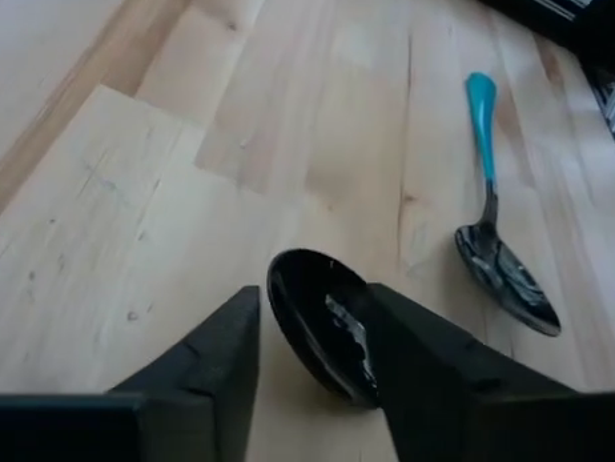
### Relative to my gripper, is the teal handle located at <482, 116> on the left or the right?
right

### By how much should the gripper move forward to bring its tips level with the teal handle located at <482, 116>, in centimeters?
16.5

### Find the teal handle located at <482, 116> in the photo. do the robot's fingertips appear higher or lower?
lower

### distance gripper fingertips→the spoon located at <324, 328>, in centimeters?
1.2

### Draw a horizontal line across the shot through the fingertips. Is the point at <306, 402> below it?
yes

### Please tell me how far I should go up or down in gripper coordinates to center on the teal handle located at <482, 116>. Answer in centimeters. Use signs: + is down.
-3.0

